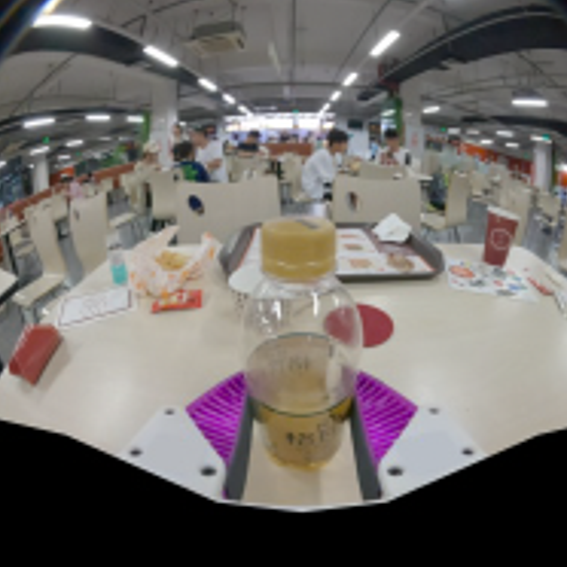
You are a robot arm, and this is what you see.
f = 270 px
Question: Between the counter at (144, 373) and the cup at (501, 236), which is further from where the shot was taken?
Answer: the cup

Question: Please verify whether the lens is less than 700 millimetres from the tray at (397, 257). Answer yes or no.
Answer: yes

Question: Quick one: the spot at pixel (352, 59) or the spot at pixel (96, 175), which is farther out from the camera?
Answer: the spot at pixel (96, 175)

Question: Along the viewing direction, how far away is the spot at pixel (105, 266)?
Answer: 522 millimetres

